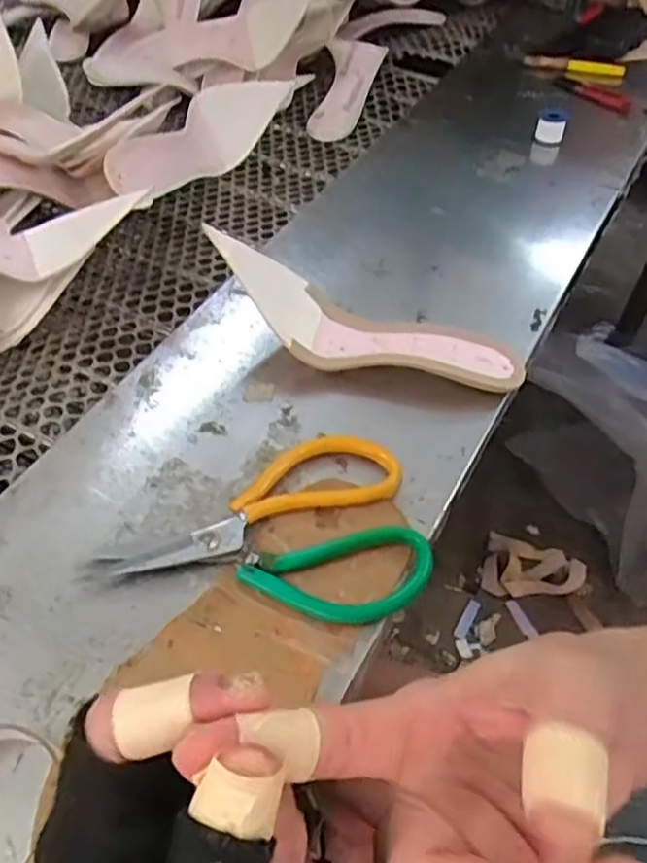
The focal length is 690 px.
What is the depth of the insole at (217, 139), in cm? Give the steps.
Endpoints: (120, 195), (306, 79)
True span ≈ 21.2 cm
Span in pixels = √((306 - 120)² + (195 - 79)²) = 219 px
Depth = focal length × true span / span in pixels = 690 × 21.2 / 219 = 66.8 cm
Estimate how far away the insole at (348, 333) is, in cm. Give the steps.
Endpoints: (208, 237), (524, 367)
True span ≈ 23.4 cm
Span in pixels = √((524 - 208)² + (367 - 237)²) = 342 px
Depth = focal length × true span / span in pixels = 690 × 23.4 / 342 = 47.2 cm
